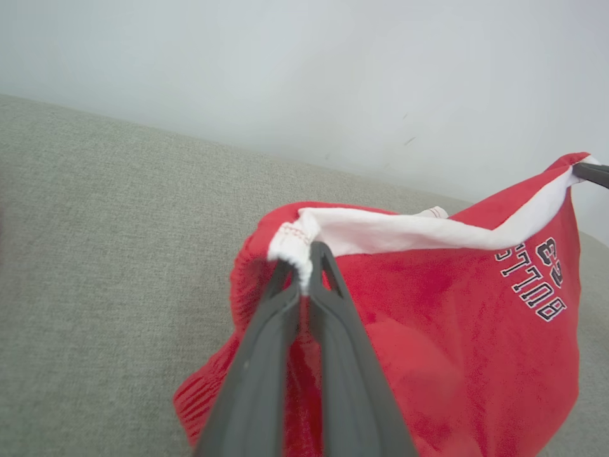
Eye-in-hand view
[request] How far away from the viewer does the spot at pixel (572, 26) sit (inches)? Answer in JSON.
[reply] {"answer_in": 16}
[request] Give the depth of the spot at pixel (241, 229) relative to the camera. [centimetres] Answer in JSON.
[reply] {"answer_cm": 21}
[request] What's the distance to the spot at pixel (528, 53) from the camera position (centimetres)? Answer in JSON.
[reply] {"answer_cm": 42}
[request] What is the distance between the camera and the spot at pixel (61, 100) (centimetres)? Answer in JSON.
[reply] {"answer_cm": 37}
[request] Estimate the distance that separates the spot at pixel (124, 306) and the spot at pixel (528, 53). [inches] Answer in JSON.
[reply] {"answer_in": 22}
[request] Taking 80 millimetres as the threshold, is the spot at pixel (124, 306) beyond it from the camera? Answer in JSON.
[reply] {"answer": true}
